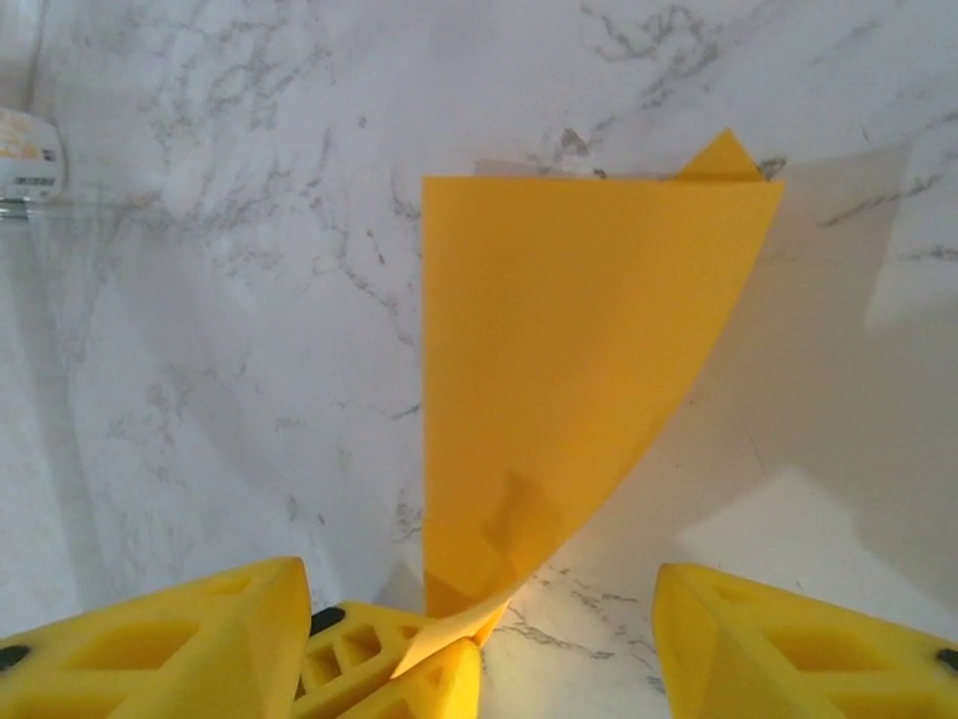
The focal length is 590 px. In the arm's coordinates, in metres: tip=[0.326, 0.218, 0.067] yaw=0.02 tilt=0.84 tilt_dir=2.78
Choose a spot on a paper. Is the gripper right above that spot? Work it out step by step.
Paper: pixel (580, 298)
Going straight down, the gripper lands at: (660, 502)
Error right in the picture ≈ -0.020 m
Error up in the picture ≈ 0.044 m
Picture right, in the arm's axes = (cos(yaw), sin(yaw)) = (cos(0.02), sin(0.02)) = (1.000, 0.020)
Picture up, in the arm's axes = (-sin(yaw), cos(yaw)) = (-0.020, 1.000)
Move = error right × picture right + error up × picture up = -0.020 × (1.000, 0.020) + 0.044 × (-0.020, 1.000) = (-0.021, 0.044) m
Target = tip + move = (0.326, 0.218) + (-0.021, 0.044) = (0.305, 0.262) m
Distance to move = √((-0.021)² + 0.044²) = 0.049 m
Lined up (within 0.02 m)? 0.049 ≥ 0.02, so no
